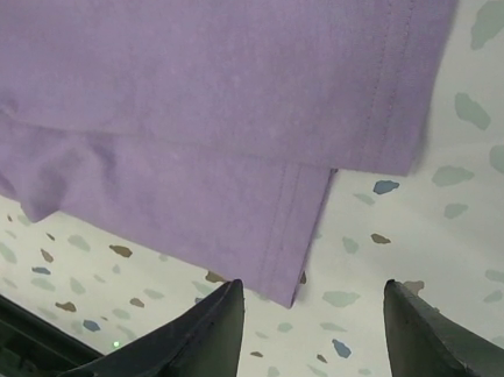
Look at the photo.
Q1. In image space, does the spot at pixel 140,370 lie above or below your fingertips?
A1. below

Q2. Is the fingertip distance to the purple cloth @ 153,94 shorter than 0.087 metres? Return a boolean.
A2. false

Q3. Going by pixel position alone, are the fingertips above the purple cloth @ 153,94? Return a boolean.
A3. false

